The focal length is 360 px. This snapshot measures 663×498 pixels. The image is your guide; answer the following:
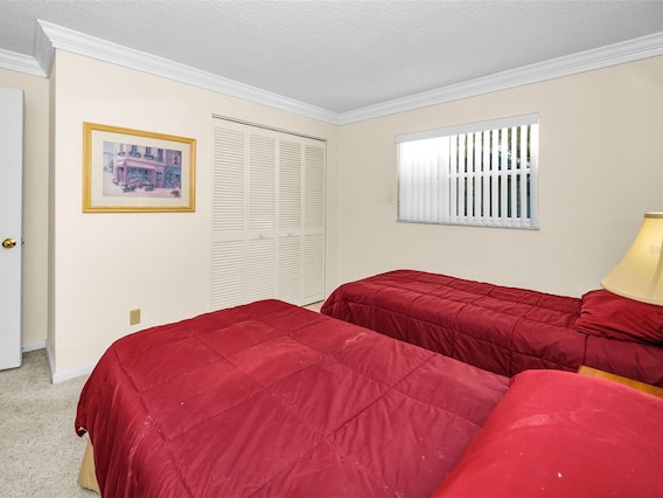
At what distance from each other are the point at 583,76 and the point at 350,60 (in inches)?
72.6

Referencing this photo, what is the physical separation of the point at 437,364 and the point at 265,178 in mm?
2949

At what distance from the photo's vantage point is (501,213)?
337 centimetres

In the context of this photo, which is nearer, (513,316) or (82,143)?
(513,316)

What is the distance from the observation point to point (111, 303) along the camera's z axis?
8.96ft

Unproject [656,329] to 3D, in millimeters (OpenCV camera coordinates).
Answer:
(1395, 344, 1589)

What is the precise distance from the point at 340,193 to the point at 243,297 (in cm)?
190

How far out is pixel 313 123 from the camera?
14.0 feet

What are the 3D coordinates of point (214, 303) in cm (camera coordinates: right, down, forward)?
(-114, 53, 340)

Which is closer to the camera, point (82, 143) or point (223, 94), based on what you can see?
point (82, 143)

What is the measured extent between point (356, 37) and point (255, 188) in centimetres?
175

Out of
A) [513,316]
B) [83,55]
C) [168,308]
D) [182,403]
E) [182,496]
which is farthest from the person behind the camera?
[168,308]

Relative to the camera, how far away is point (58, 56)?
240 cm

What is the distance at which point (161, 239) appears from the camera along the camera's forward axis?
2982 millimetres

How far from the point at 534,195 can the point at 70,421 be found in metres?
3.77

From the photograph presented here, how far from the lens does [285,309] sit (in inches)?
79.4

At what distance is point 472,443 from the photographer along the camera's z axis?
0.84 m

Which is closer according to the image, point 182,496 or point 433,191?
point 182,496

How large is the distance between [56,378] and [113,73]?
228cm

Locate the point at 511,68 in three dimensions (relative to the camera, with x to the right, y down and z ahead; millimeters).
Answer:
(1541, -1547, 3118)

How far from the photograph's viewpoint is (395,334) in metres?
2.30

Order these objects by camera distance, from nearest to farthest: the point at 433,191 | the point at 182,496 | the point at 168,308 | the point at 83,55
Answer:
1. the point at 182,496
2. the point at 83,55
3. the point at 168,308
4. the point at 433,191

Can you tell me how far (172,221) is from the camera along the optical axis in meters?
3.04
